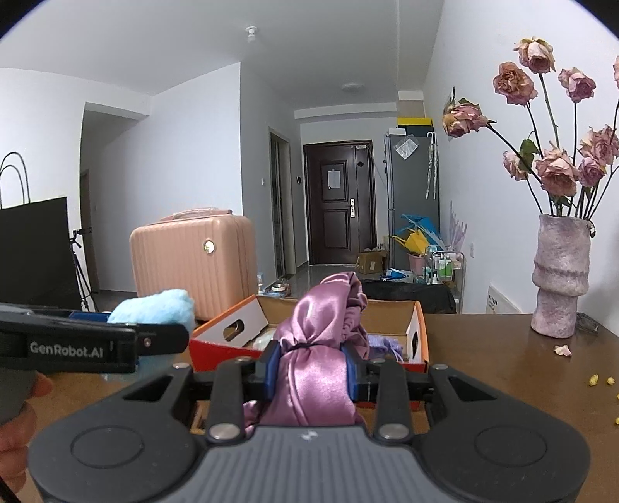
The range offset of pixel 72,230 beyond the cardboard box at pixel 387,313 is 1.53 metres.
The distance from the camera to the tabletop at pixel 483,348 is 0.44 metres.
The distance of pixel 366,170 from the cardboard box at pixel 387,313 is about 4.48 metres.
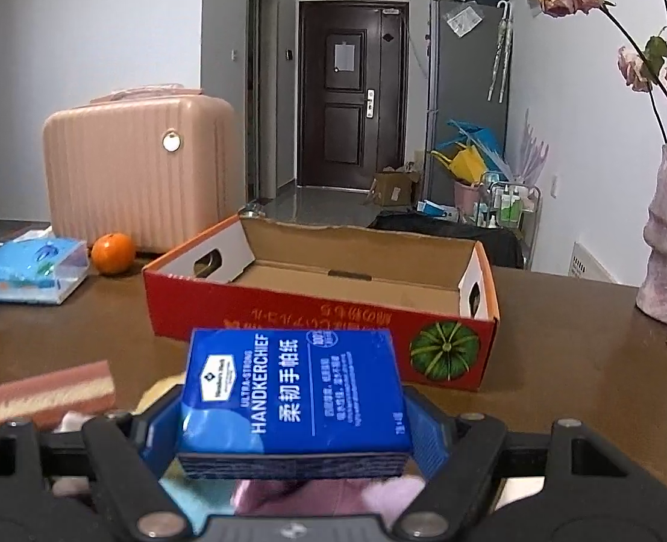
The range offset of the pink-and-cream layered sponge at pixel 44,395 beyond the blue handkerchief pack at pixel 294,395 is 0.10 metres.
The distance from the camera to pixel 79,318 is 0.46 metres.
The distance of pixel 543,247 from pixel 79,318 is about 1.88 metres.
